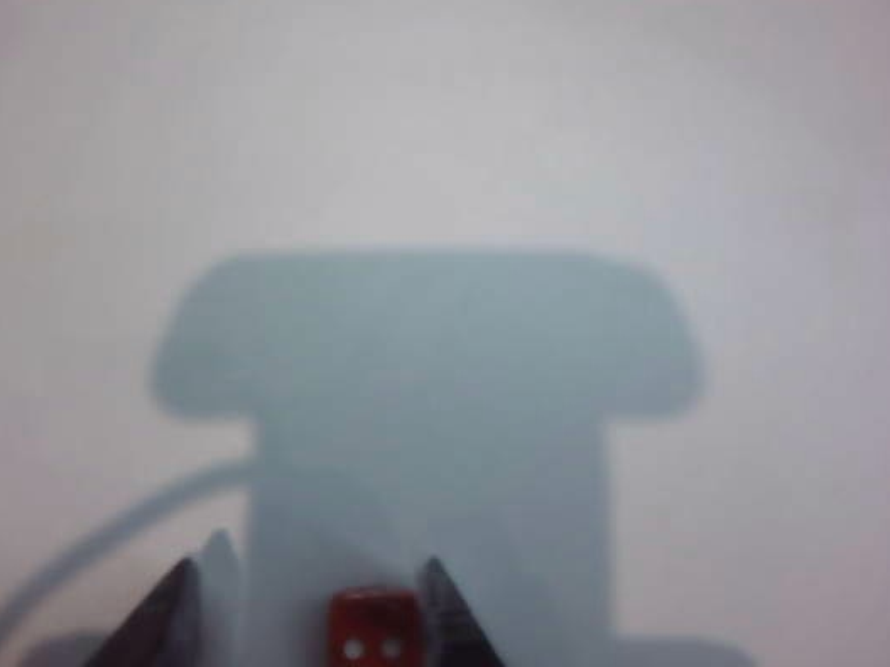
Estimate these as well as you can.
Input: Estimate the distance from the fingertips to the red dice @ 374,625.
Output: 1.9cm.
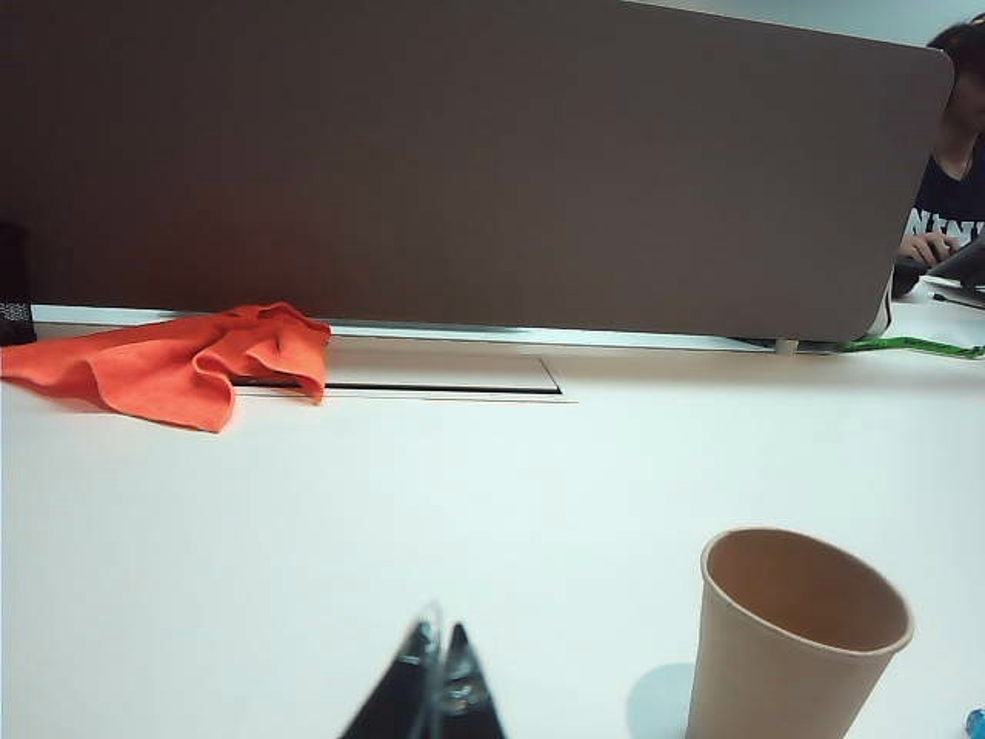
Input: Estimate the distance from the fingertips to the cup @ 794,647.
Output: 19.0cm.
